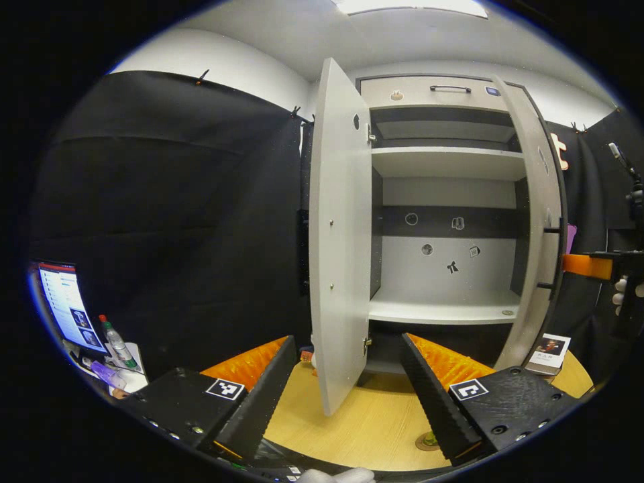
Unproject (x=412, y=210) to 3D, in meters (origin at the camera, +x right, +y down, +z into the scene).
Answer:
(0.302, -0.119, 0.670)

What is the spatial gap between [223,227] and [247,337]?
599 millimetres

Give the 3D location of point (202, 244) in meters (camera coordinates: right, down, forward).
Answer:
(-0.488, 0.012, 0.775)

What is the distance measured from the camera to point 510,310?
37.5cm

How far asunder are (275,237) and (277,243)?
0.120 feet

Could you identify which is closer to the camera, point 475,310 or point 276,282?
point 475,310

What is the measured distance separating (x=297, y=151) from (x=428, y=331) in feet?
3.866

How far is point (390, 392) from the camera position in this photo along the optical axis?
1.624 feet

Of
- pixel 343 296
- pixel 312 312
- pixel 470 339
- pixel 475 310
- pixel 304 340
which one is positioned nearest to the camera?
pixel 312 312

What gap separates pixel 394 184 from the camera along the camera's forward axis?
0.689 m

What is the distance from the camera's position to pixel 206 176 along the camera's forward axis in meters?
0.753

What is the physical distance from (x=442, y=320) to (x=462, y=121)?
2.047 ft

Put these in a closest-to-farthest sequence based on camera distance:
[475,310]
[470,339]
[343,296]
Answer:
[343,296], [475,310], [470,339]

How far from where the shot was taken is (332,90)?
0.863 feet

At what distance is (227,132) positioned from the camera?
77.5cm

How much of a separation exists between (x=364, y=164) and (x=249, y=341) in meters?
1.012

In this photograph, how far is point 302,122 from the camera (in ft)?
3.680

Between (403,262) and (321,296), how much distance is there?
509mm

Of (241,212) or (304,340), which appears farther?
(304,340)

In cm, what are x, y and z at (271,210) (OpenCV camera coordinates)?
(-24.9, -16.7, 101.5)

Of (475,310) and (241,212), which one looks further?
(241,212)

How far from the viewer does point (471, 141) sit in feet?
1.784

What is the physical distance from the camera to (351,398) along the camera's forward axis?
48.7cm
